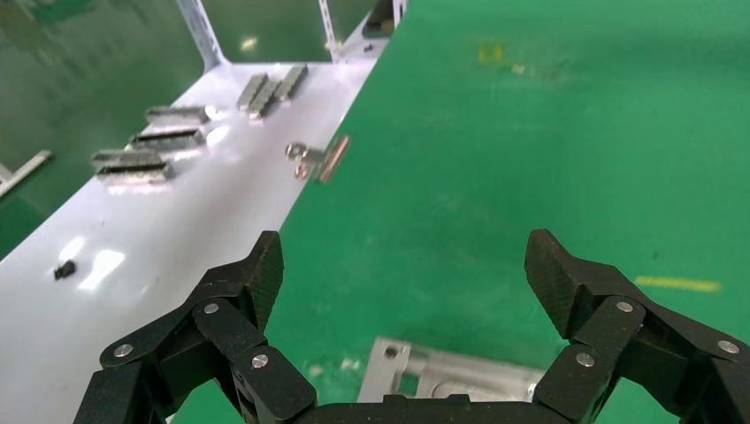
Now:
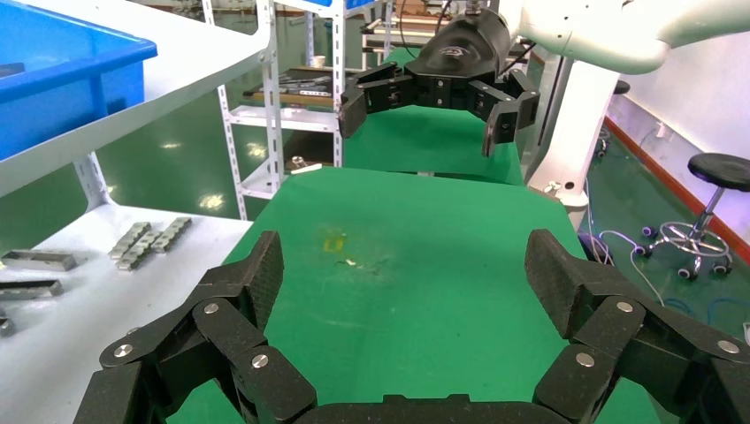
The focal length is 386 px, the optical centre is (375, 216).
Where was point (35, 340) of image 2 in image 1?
[194, 181]
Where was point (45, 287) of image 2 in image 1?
[189, 136]
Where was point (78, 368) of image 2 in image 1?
[238, 202]
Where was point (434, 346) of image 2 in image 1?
[660, 142]
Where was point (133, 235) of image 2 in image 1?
[254, 86]
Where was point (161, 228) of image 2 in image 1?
[280, 77]
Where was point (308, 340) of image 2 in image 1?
[490, 145]
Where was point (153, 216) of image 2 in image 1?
[269, 67]
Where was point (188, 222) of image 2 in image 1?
[305, 70]
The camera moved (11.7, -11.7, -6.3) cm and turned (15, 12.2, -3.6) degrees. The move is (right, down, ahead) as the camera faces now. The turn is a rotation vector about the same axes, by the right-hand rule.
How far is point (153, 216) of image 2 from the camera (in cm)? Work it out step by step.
In image 1: (269, 67)
Lens distortion: small
Corrected for the turn = (269, 67) rotated by (-15, -12.2, 3.6) degrees = (191, 159)
Parallax in y = 159 - 216 = -57 px
Pixels from centre = 159 - 216 = -57 px
Depth = (focal length * move down - pixels from centre * move ahead) / parallax = (386 * (-11.7) - (-57) * (-6.3)) / (-57) = (-4516.2 - 359.1) / (-57) = -4875.3 / (-57) = 85.5 cm
